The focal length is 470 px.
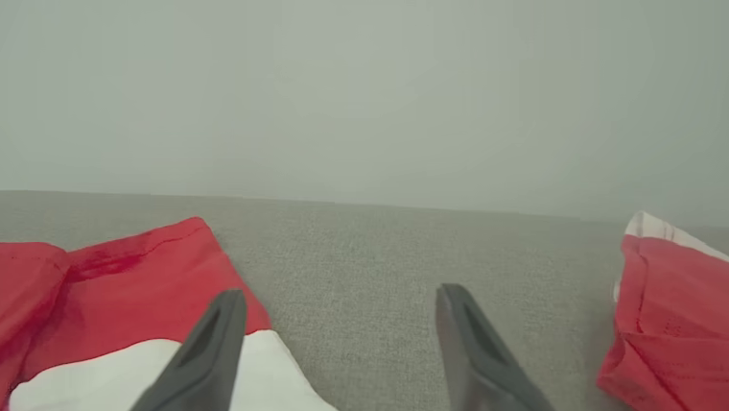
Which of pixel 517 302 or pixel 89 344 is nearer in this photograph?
pixel 89 344

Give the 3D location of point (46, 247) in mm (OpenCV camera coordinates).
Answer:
(-218, 28, 309)

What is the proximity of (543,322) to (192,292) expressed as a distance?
0.231 m

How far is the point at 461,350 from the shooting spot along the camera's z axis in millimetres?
87

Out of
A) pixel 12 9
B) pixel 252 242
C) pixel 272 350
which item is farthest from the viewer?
pixel 12 9

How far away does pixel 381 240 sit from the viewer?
16.12 inches

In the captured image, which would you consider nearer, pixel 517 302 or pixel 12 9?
pixel 517 302

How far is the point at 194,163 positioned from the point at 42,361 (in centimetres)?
46.9

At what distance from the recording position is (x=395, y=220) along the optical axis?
44.9cm

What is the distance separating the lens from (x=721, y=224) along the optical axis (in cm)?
58.8

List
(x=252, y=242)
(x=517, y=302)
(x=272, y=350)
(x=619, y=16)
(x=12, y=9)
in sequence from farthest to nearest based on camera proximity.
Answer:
1. (x=12, y=9)
2. (x=619, y=16)
3. (x=252, y=242)
4. (x=517, y=302)
5. (x=272, y=350)

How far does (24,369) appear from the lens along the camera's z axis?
0.800ft

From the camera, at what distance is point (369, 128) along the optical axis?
2.049ft

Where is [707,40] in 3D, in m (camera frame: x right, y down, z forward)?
(0.356, -0.170, 0.528)

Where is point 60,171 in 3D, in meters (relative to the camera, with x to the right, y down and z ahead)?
(-0.488, -0.056, 0.739)

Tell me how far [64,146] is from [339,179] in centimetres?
43.6

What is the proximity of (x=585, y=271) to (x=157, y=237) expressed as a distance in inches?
13.31

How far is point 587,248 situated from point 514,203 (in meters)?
0.227

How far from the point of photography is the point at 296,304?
32.1cm

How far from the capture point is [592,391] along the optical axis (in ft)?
0.841

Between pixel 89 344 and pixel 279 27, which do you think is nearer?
pixel 89 344

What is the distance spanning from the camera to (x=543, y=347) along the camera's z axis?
28.7 centimetres

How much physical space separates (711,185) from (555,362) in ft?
1.437
